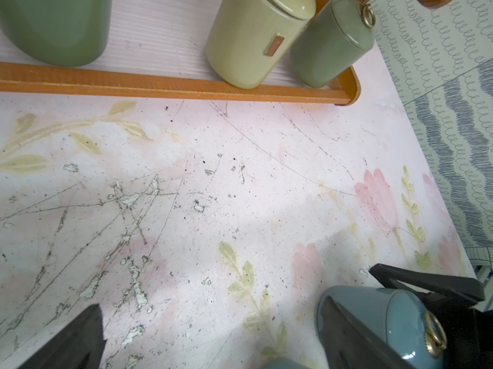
The side of the gripper that the sage green canister at column 55, row 24 is on is the left.
To bring the jaws onto the sage green canister at column 55, row 24 vertically in the wrist view, the gripper should travel 11.0 centimetres up.
